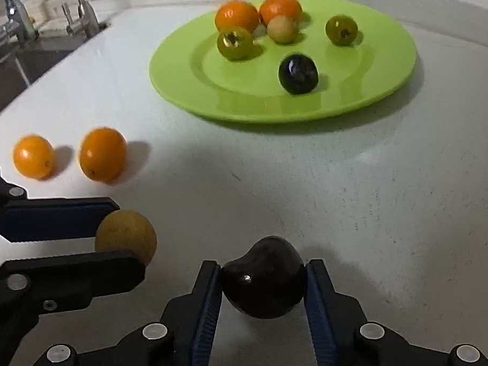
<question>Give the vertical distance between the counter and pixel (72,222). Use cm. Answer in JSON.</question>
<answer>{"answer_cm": 4.2}</answer>
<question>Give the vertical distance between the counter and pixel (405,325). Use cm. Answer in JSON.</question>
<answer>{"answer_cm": 0.0}</answer>
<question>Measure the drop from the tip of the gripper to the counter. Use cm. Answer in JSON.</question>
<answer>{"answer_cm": 1.6}</answer>
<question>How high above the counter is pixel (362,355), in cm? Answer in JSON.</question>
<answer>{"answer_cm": 5.2}</answer>
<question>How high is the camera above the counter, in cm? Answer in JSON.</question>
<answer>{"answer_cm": 13.8}</answer>
